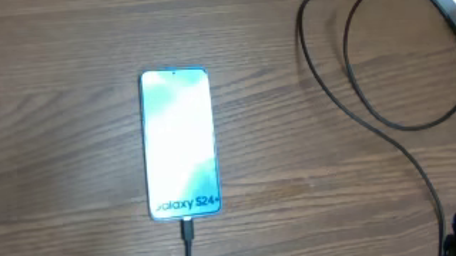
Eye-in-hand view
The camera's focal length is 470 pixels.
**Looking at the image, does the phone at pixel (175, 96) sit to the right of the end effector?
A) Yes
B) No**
B) No

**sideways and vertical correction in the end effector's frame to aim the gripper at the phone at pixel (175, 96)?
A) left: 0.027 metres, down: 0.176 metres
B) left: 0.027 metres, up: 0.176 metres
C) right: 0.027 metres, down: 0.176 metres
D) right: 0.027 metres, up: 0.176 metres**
A) left: 0.027 metres, down: 0.176 metres

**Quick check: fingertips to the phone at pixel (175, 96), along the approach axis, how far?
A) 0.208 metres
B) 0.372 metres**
B) 0.372 metres

